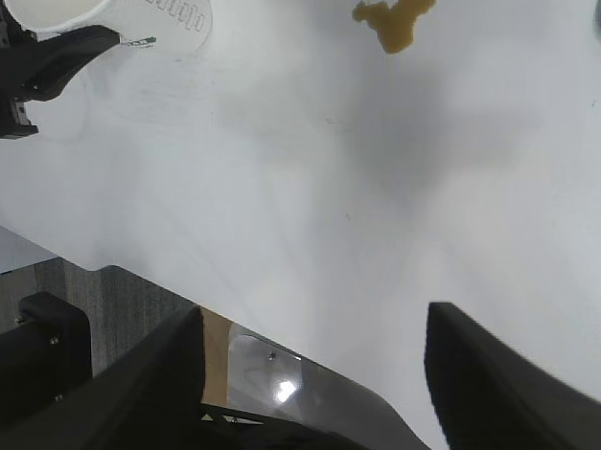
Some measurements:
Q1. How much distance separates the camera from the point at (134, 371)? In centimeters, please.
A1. 9

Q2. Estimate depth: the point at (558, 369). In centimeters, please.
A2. 28

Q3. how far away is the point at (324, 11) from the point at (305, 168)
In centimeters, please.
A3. 10

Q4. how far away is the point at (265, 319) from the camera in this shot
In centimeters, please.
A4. 40

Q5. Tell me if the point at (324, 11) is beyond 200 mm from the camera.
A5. yes

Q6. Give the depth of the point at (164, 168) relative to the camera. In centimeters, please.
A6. 43

